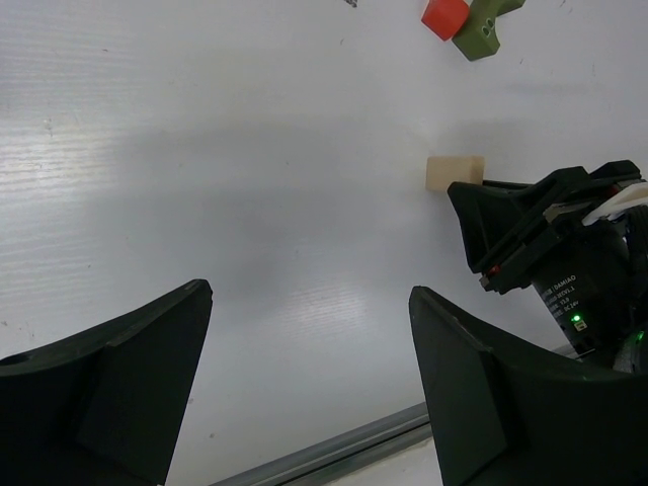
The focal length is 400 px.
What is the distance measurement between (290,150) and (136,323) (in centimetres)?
22.8

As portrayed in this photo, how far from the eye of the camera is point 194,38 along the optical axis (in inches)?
10.42

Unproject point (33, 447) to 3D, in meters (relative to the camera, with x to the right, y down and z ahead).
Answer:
(-0.047, 0.032, 0.063)

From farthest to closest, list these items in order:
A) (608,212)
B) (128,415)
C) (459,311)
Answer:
(608,212)
(459,311)
(128,415)

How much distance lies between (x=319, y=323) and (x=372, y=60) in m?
0.225

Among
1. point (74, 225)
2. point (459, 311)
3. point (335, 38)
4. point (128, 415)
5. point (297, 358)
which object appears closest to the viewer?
point (128, 415)

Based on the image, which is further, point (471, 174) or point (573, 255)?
point (471, 174)

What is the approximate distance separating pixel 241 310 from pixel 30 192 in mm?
159

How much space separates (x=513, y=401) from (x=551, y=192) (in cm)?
19.0

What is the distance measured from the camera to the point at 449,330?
10.2 cm

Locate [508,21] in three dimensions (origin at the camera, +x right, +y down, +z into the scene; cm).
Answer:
(17.7, -21.6, 37.8)

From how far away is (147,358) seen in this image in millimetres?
99

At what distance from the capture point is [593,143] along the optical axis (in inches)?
18.37

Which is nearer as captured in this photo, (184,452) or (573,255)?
(573,255)

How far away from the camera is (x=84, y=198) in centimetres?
25.4

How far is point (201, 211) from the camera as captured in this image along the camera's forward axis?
0.287 meters

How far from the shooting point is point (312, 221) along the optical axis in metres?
0.327

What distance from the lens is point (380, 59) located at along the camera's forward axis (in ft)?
1.072

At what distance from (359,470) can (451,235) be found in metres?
0.251

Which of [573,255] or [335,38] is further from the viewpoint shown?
[335,38]

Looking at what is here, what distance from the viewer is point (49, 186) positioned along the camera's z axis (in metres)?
0.244

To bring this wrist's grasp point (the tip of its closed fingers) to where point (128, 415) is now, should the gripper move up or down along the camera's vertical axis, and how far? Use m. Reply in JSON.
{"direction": "down", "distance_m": 0.022}

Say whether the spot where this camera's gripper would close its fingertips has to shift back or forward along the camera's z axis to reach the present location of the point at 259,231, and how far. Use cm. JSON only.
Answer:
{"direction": "forward", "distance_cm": 15.9}

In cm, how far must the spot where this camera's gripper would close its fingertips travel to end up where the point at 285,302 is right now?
18.3

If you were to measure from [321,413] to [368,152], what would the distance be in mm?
239

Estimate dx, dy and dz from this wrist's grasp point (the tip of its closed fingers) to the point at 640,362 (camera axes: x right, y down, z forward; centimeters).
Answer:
(12.7, 2.8, 0.1)

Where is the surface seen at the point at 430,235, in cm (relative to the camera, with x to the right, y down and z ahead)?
(10.3, -1.1, 38.4)
